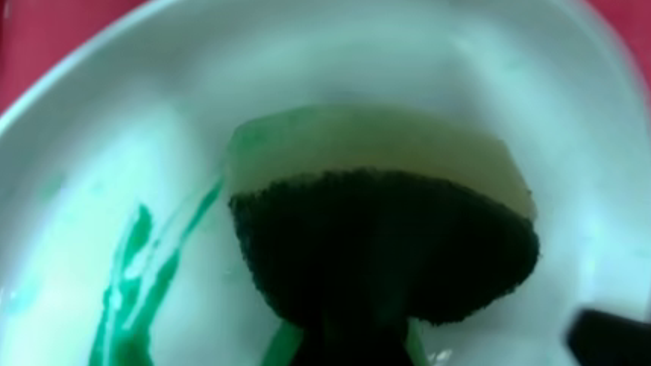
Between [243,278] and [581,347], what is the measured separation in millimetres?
112

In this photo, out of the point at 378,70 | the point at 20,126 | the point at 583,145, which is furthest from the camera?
the point at 583,145

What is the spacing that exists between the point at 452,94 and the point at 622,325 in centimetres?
9.1

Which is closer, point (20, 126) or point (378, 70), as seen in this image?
point (20, 126)

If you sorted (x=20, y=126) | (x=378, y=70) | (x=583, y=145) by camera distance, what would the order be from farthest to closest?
(x=583, y=145)
(x=378, y=70)
(x=20, y=126)

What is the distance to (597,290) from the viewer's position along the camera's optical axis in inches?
5.91

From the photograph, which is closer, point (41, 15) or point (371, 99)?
point (41, 15)

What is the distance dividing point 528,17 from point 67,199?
10.7 cm

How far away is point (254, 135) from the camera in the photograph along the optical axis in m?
0.097

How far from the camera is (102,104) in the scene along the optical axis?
0.087m

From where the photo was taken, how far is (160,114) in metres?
0.092

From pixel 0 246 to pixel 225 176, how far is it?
4.0 centimetres

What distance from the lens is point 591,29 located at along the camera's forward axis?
0.426 ft

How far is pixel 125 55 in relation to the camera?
0.084m

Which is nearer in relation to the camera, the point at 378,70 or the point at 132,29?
the point at 132,29

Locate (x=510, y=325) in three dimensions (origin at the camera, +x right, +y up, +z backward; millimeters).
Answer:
(56, -43, -146)

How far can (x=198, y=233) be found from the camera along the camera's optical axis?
0.335 feet

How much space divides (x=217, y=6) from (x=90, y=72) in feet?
0.078

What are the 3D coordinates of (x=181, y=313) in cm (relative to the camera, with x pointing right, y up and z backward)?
(-3.0, -2.8, -10.7)

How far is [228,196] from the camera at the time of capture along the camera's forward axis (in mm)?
100

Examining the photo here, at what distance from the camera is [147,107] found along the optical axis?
0.091m

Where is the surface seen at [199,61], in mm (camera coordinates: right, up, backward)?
(-23, 22, -90)

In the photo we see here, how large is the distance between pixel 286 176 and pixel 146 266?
0.035 m
